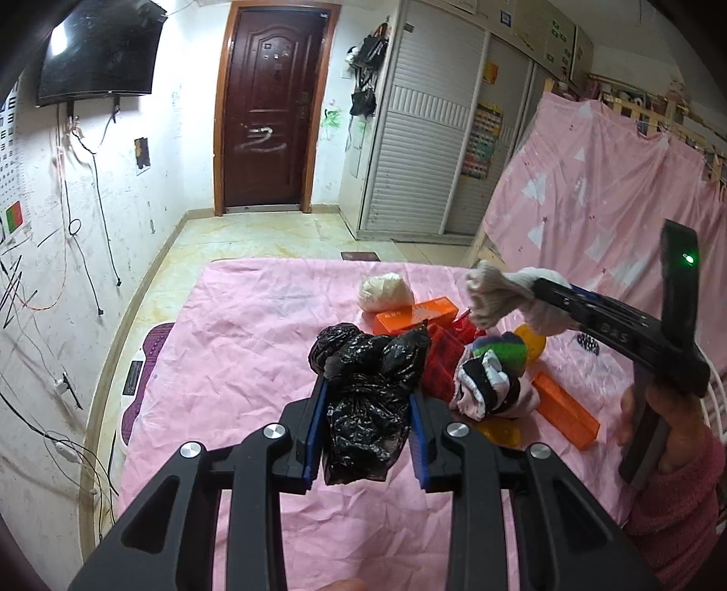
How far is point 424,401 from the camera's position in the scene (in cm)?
9.9

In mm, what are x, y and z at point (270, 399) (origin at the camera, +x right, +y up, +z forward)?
(-71, -67, 192)

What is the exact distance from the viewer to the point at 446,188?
2.061 meters

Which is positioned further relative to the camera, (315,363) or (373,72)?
(373,72)

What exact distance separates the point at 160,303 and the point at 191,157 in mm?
1414

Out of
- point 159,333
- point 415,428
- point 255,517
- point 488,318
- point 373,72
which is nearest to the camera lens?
point 255,517

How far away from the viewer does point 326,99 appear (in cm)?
183.5

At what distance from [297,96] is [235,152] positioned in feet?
2.405

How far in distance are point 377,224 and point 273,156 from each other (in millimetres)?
1153

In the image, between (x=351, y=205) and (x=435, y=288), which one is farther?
(x=351, y=205)

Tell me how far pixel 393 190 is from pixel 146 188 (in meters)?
1.742

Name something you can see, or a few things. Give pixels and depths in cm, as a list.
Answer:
- crumpled trash bag (364, 387): 10.6 cm
- white wad (386, 291): 26.0 cm
- red cloth (443, 359): 19.9 cm
- striped sock ball (493, 376): 16.0 cm
- pink bed sheet (227, 364): 20.8 cm

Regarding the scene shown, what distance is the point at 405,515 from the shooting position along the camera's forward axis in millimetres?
140

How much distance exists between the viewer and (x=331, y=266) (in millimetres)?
339

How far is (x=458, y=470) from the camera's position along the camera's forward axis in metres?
0.065

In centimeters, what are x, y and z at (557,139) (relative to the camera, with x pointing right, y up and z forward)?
(114.5, 101.8, 113.3)

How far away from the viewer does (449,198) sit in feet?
7.000

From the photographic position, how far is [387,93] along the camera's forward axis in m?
1.450
